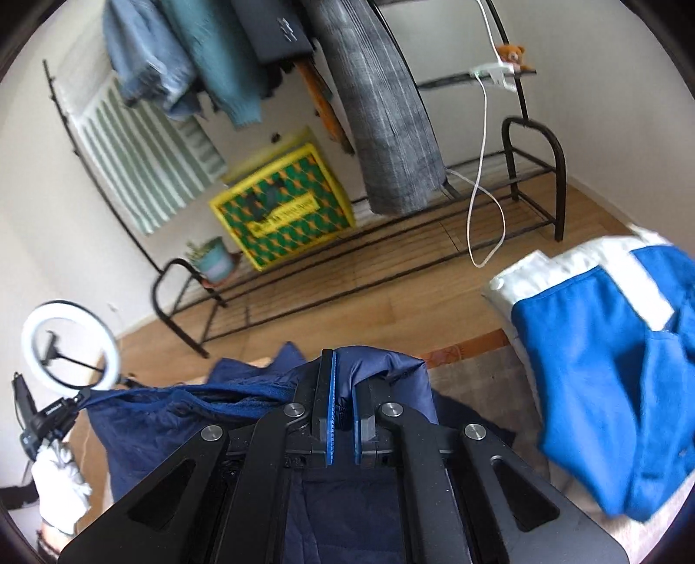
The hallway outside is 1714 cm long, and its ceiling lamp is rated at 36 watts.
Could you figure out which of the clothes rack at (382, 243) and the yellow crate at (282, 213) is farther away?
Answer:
The clothes rack.
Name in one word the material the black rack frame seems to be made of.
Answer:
Metal
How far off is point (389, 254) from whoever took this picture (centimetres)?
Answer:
94.5 cm.
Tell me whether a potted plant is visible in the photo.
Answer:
Yes, there is a small potted plant in the photo.
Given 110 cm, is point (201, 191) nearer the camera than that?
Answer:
Yes.
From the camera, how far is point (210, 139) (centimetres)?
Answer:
60.3 cm.
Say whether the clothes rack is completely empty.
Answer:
No, several garments are hanging from it.
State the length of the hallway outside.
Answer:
1714 cm
